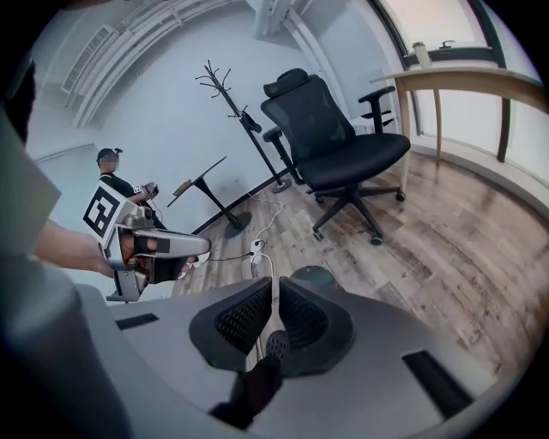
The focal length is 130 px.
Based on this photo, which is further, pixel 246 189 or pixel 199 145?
pixel 246 189

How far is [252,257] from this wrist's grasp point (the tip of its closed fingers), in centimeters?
93.4

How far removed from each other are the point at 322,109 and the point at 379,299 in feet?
3.761

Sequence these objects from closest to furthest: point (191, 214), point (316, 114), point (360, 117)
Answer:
point (316, 114), point (360, 117), point (191, 214)

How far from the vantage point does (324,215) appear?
0.808 metres

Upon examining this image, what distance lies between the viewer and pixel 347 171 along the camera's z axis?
0.431 metres

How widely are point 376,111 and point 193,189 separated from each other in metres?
2.177

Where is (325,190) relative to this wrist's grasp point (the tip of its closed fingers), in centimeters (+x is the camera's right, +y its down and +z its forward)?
(19.5, -15.0, 37.7)

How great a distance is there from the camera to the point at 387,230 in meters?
0.620

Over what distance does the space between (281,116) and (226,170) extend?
3.987 ft

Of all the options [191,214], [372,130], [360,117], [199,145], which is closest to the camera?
[372,130]

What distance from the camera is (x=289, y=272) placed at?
0.772 metres

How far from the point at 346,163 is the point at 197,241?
1.756 feet

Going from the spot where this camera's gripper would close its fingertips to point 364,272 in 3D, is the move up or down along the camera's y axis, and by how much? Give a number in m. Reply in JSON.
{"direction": "down", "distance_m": 0.228}

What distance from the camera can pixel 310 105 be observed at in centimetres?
72.9

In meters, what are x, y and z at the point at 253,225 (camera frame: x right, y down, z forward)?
(-0.254, 0.101, 1.381)

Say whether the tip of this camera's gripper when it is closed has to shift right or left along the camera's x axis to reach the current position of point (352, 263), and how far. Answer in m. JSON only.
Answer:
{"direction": "right", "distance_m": 0.409}

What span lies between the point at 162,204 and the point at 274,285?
6.947ft

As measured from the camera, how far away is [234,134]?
4.969ft

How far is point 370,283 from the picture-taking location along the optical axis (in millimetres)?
494

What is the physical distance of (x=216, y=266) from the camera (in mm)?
1172

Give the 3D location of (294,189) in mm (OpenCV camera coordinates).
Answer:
(205, -302, 1497)

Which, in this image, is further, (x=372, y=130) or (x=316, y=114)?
(x=372, y=130)

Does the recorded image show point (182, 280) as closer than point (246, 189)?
Yes

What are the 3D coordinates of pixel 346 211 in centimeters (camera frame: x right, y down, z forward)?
(51.0, -3.2, 88.4)

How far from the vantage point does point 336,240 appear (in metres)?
0.765

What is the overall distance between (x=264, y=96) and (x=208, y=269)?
7.176 feet
